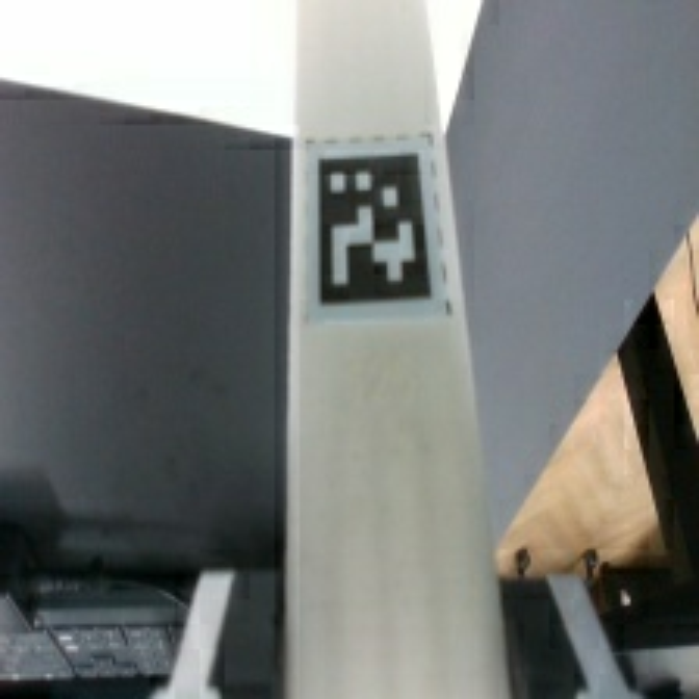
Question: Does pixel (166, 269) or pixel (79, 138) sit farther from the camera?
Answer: pixel (166, 269)

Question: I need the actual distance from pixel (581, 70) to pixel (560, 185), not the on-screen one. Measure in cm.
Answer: 3.9

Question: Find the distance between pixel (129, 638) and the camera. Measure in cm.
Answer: 45.5

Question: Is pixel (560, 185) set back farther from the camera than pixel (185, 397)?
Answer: no

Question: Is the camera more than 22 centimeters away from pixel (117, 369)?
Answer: yes

